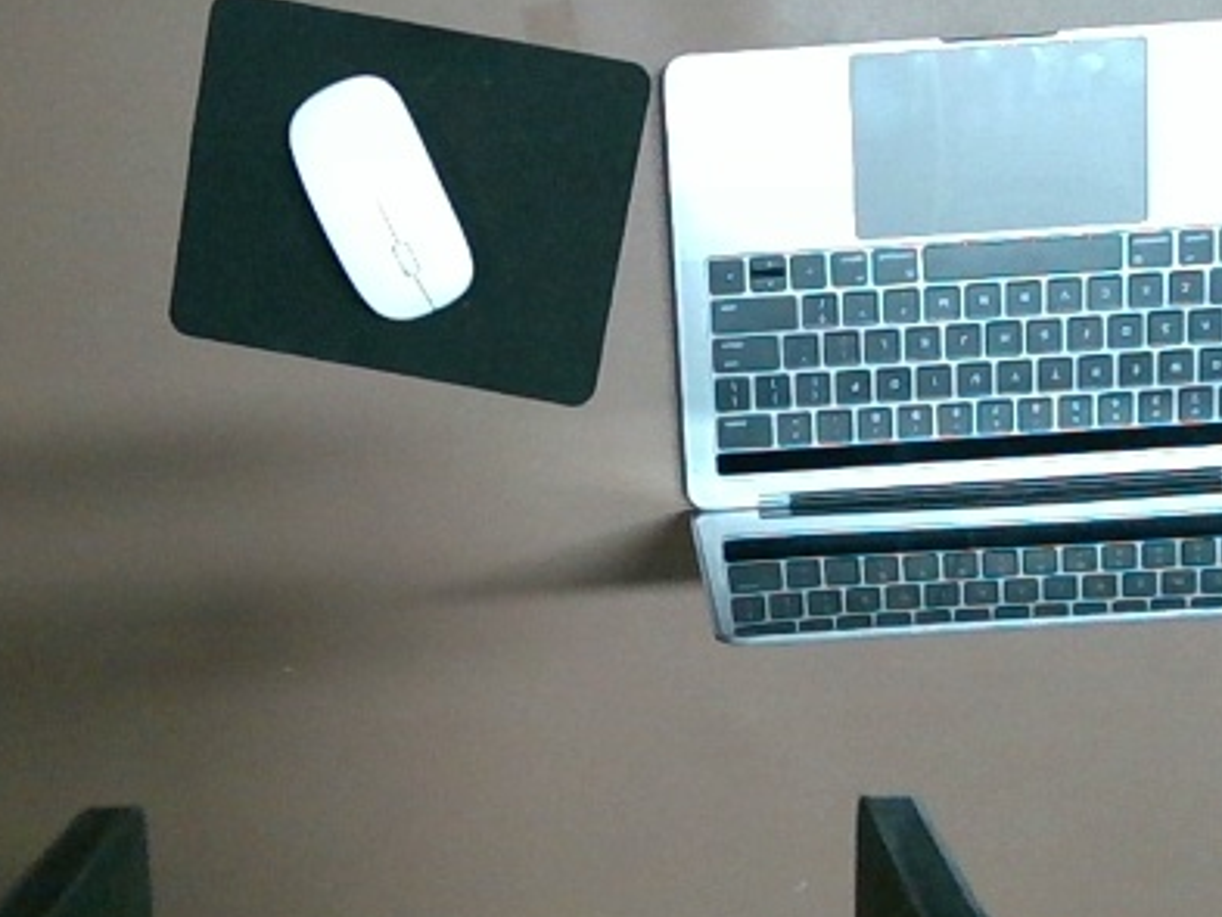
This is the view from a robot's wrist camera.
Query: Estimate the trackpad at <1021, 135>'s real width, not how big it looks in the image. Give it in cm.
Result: Close to 8.2 cm.
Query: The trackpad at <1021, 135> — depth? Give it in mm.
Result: About 544 mm from the camera.
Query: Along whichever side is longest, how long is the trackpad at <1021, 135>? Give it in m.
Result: 0.134 m.
